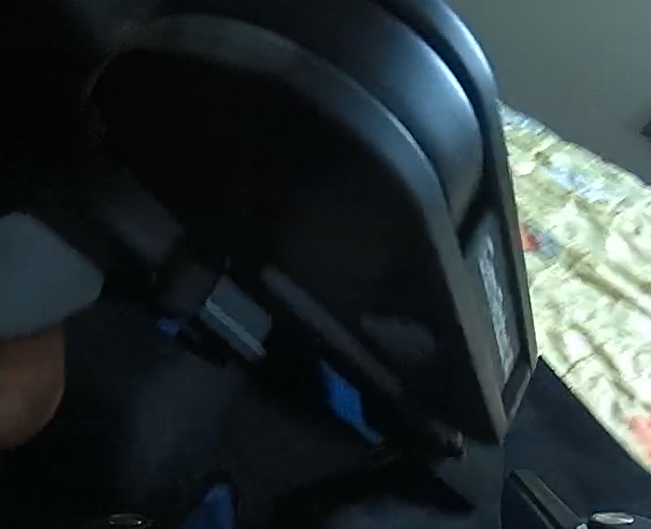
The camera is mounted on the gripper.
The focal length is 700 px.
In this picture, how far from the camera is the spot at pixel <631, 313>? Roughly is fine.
It's 378 millimeters away.
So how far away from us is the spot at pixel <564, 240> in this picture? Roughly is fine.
Estimated at 449 millimeters.
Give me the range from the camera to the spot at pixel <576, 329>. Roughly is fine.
It's roughly 340 millimeters from the lens.
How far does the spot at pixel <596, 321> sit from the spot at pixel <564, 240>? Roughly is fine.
My estimate is 107 millimeters.
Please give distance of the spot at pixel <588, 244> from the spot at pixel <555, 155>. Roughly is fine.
About 240 millimeters.
